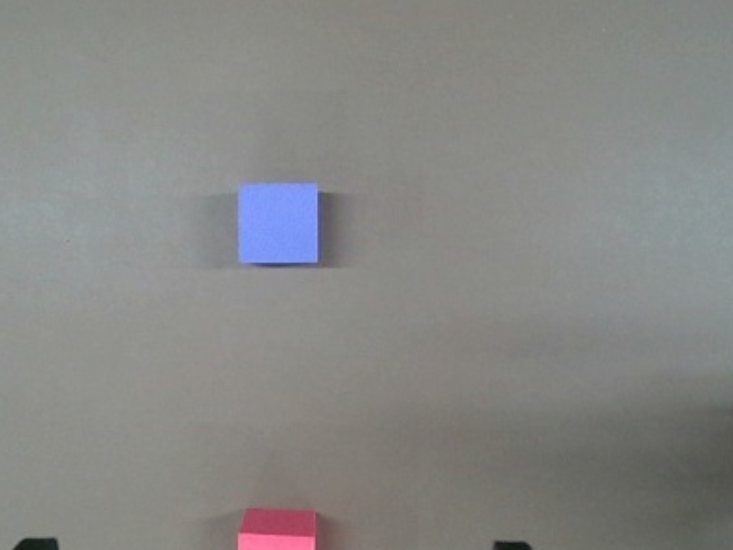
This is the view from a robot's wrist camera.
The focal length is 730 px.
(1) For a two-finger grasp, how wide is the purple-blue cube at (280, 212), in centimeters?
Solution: Just about 6.1 cm.
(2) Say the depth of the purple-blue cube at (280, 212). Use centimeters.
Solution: Approximately 56.0 cm.
